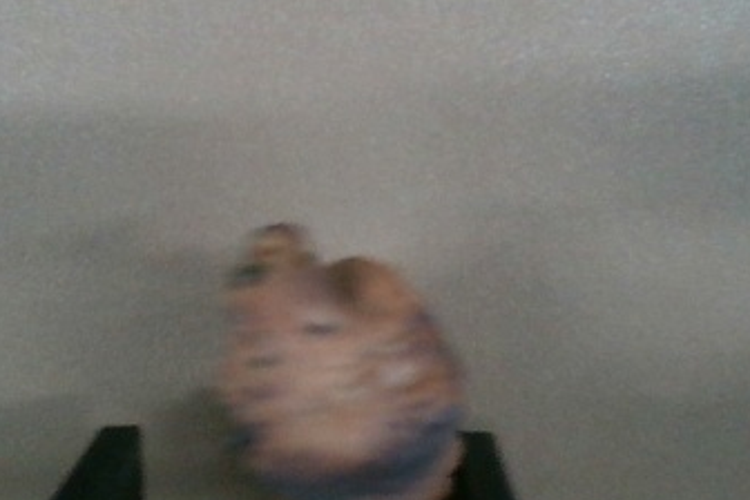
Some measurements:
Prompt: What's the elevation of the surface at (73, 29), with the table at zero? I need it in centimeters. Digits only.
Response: 0.0

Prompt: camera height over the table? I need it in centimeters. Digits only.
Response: 16.9

